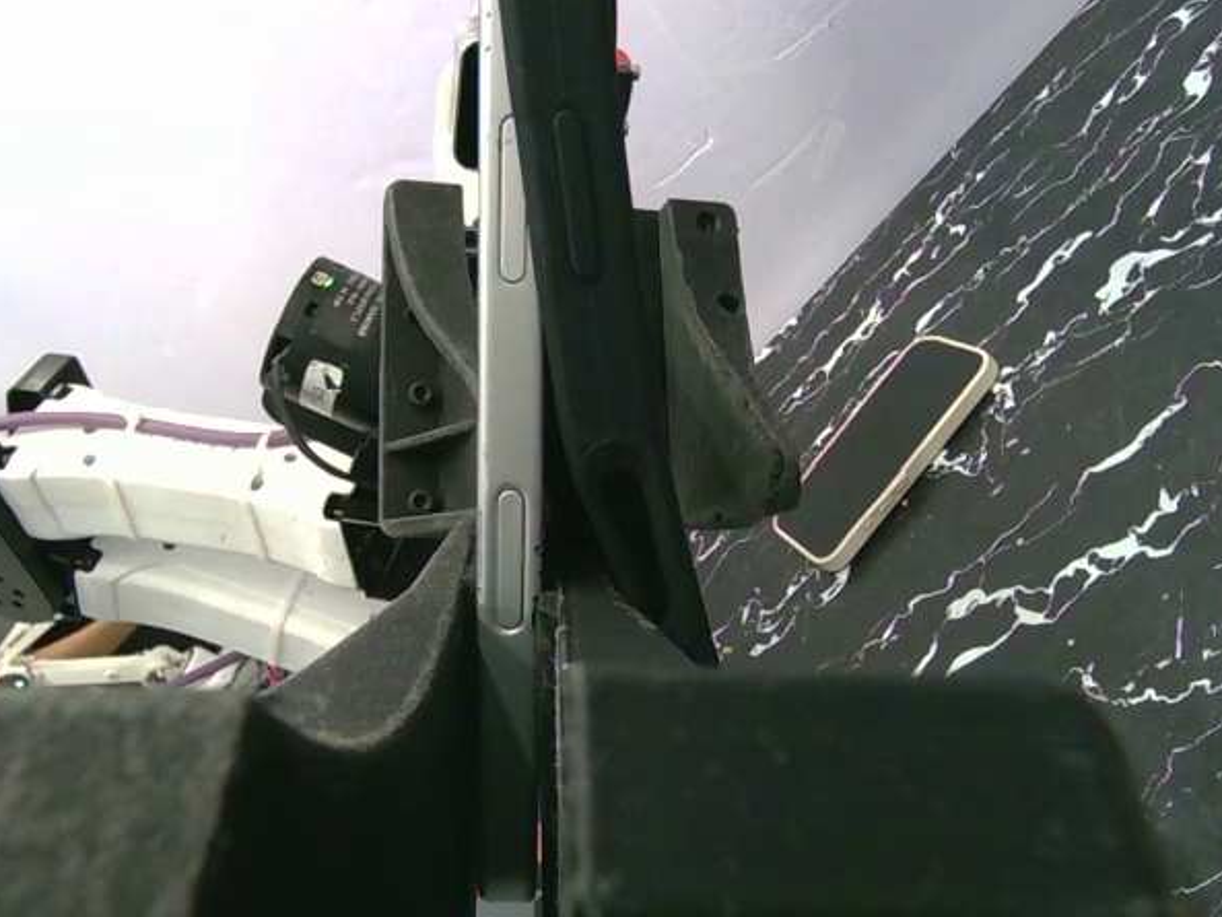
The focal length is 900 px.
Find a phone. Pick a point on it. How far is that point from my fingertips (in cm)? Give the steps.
Where the fingertips would meet: at (518, 537), depth ≈ 14.9 cm
Phone: at (913, 411), depth ≈ 52.0 cm
Ahead = object depth - fingertip depth = 52.0 - 14.9 = 37.1 cm
Right of the fingertips ≈ 21.1 cm
Down from the fingertips ≈ -3.0 cm
Straight-line distance = sqrt(ahead^2 + right^2 + down^2) = sqrt(37.1^2 + 21.1^2 + (-3.0)^2) = 42.8 cm
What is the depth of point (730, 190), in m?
0.708
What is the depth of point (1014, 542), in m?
0.412
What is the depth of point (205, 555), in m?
0.471
